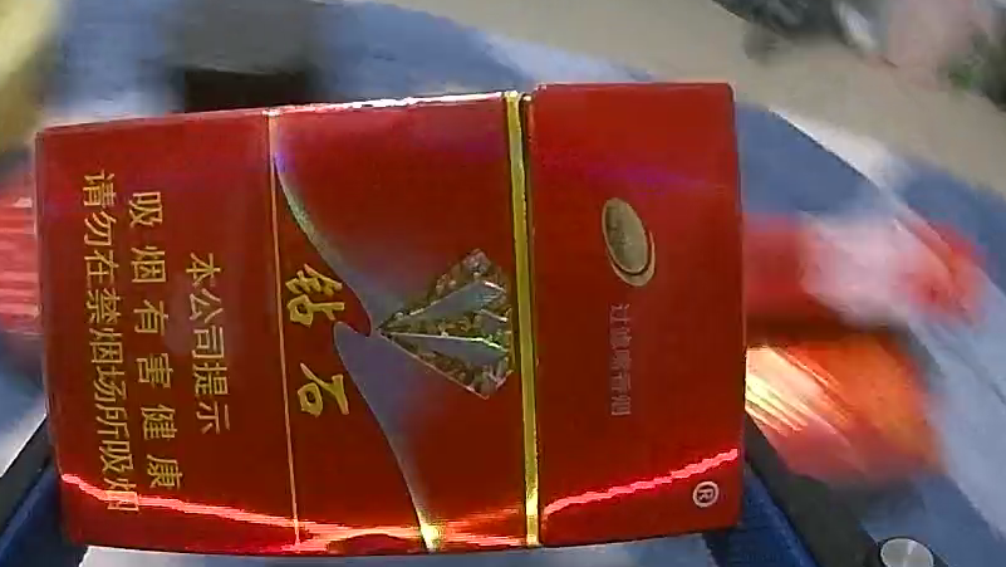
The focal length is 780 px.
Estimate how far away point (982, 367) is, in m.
0.21
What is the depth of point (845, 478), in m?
0.18
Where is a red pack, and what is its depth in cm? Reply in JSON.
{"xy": [402, 323], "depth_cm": 8.6}
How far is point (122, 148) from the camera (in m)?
0.09
